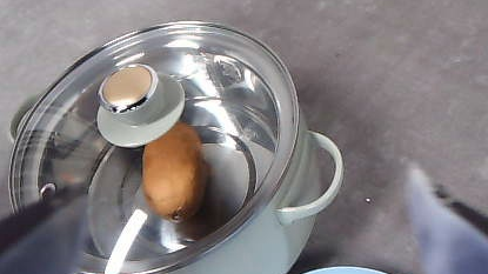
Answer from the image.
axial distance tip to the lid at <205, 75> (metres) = 0.36
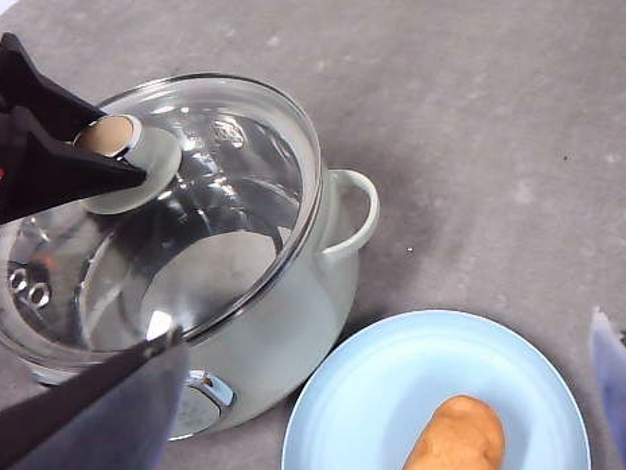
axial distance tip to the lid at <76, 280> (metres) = 0.30
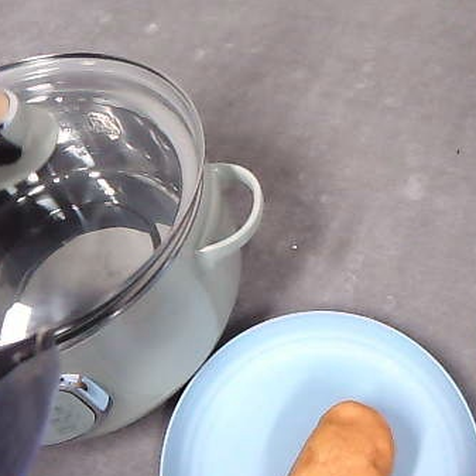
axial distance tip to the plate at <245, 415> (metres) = 0.24
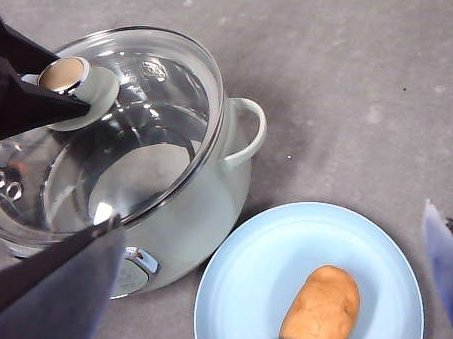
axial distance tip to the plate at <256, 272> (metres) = 0.25
